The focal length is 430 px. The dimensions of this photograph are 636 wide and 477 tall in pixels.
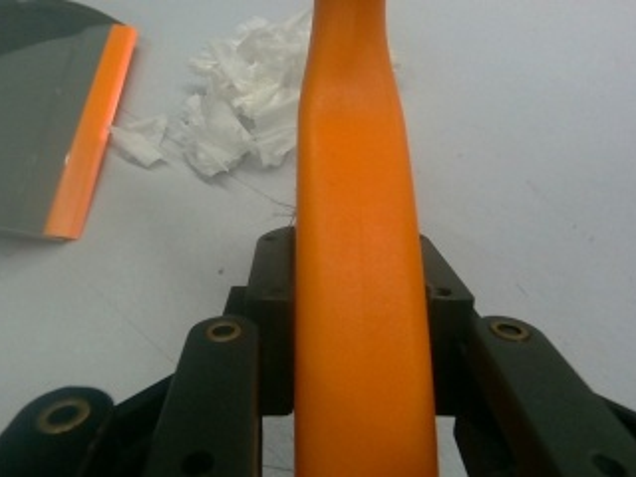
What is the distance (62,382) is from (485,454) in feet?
0.59

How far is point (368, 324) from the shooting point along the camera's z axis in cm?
7.3

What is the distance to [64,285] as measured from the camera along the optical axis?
0.678 ft

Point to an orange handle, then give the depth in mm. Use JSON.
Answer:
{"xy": [358, 229], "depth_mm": 81}

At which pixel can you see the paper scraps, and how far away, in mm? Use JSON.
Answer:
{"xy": [243, 98], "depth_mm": 237}

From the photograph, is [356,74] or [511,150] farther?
[511,150]

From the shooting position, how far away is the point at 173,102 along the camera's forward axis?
0.908ft

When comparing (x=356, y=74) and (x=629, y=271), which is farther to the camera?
(x=629, y=271)

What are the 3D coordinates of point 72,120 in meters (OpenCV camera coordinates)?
(-0.158, -0.076, 0.271)

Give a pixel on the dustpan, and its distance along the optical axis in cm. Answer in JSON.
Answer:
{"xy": [0, 120], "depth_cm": 27.5}

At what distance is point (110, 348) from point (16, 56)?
9.71 inches

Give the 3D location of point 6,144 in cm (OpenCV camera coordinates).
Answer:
(-19.6, -6.0, 26.3)

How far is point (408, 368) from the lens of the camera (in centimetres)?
7.0

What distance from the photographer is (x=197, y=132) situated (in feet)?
0.78

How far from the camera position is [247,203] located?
0.751ft

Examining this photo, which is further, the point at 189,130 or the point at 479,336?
the point at 189,130

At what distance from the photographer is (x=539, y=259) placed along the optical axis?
20.4cm

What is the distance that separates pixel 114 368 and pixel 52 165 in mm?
139

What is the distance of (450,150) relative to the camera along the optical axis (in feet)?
0.80

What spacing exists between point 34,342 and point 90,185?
9.0 cm
